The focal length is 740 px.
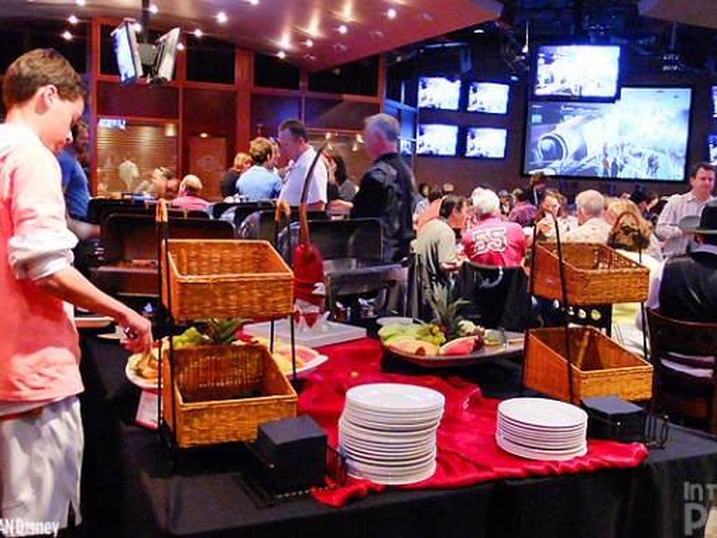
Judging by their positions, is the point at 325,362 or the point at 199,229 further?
the point at 199,229

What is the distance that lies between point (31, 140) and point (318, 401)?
1020 mm

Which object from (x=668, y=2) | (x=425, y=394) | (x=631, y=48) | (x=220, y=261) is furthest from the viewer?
(x=631, y=48)

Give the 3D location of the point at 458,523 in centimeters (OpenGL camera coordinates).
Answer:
(22, -56, -163)

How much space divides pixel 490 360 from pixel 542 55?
434 inches

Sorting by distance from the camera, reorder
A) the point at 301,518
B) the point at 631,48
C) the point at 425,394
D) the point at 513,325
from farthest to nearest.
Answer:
1. the point at 631,48
2. the point at 513,325
3. the point at 425,394
4. the point at 301,518

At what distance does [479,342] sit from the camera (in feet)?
8.20

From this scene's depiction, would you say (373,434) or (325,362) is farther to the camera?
(325,362)

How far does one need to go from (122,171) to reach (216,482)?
11273 mm

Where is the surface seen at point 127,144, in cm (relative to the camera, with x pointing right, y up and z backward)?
(-380, 204, -1224)

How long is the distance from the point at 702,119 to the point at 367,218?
1433 cm

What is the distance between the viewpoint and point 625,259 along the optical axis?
91.1 inches

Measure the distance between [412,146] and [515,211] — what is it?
8.59 metres

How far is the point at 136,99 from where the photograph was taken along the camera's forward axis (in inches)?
477

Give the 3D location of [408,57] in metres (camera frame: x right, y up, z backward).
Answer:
(0.91, 3.87, -13.59)

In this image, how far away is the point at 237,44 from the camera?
12586 millimetres

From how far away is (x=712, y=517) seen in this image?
336 centimetres

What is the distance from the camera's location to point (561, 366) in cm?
212

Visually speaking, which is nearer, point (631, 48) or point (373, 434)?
point (373, 434)

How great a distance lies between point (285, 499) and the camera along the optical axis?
1530 millimetres

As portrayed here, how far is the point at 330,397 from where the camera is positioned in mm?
2170

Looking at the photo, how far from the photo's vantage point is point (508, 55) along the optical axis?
42.2ft

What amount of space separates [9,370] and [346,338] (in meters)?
1.35
